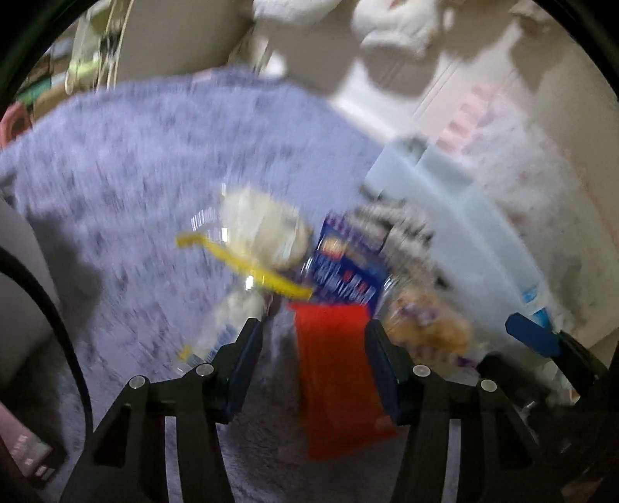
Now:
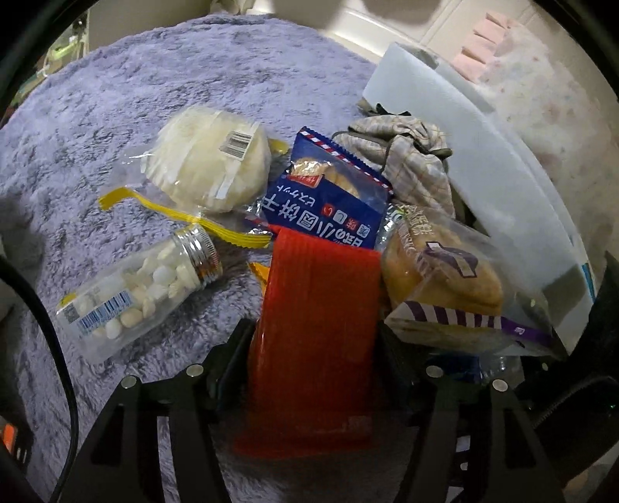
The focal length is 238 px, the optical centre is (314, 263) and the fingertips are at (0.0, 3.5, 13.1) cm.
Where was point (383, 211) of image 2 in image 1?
[383, 279]
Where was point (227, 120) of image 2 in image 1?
[277, 202]
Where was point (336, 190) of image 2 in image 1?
[353, 263]
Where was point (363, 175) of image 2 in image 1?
[370, 254]
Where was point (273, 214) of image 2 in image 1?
[312, 275]
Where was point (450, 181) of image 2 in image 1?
[431, 256]
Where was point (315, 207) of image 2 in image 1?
[339, 273]
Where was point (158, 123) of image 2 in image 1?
[205, 189]
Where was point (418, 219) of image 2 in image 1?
[406, 286]
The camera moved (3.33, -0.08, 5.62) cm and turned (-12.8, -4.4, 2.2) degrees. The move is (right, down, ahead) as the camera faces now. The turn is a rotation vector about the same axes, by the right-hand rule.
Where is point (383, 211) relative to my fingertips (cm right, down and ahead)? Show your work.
Same point in image 1: (383, 279)
Lens distortion: small
Without the rotation = (383, 279) rotated by (12.8, 4.4, -2.2) degrees = (404, 222)
Disparity in x = 404 - 383 = 21 px
Pixels from centre = 404 - 314 = 90 px
Depth = (focal length * move right - pixels from centre * move ahead) / disparity = (238 * 3.33 - 90 * 5.62) / 21 = (792.54 - 505.8) / 21 = 286.74 / 21 = 13.7 cm
Right of the camera ~ 4.2 cm
Down from the camera ~ -3.1 cm
From the fingertips = (right, down, depth) - fingertips = (4.2, -3.1, 13.7) - (0.0, 3.5, 13.1) = (4.2, -6.6, 0.6) cm
Between the fingers? no
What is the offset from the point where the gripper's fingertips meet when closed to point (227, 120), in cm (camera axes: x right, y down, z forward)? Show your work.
Same point in image 1: (277, 202)
Lens distortion: too large to triangulate
Estimated depth ~ 11.7 cm
Right of the camera ~ -5.2 cm
Down from the camera ~ -8.6 cm
From the fingertips = (right, down, depth) - fingertips = (-5.2, -8.6, 11.7) - (0.0, 3.5, 13.1) = (-5.2, -12.1, -1.4) cm
Between the fingers? no
